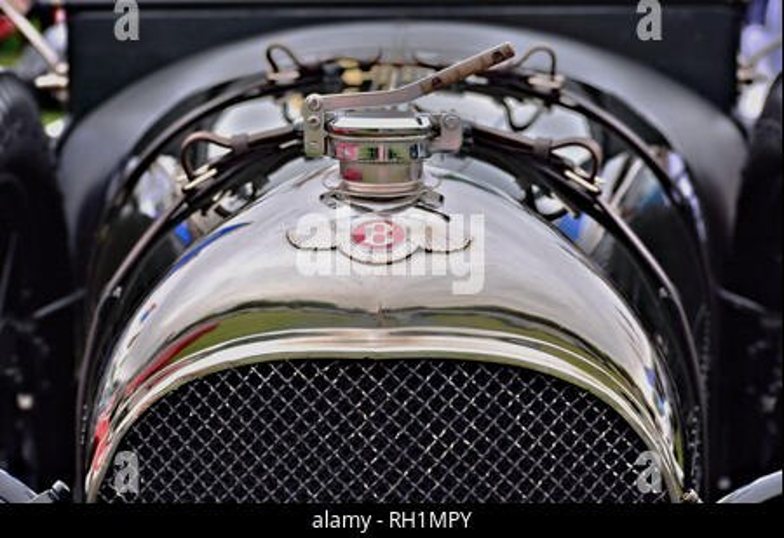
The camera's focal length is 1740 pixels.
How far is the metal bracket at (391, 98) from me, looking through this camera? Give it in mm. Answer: about 1546 millimeters
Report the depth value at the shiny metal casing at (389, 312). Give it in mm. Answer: about 1441 millimeters
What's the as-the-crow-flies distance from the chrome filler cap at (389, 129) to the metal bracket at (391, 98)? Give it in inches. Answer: about 2.1 inches
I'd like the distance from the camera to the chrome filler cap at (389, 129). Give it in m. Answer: about 1.503 meters
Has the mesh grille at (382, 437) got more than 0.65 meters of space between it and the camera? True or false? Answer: true
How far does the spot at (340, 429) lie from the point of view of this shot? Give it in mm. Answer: about 1467 millimeters
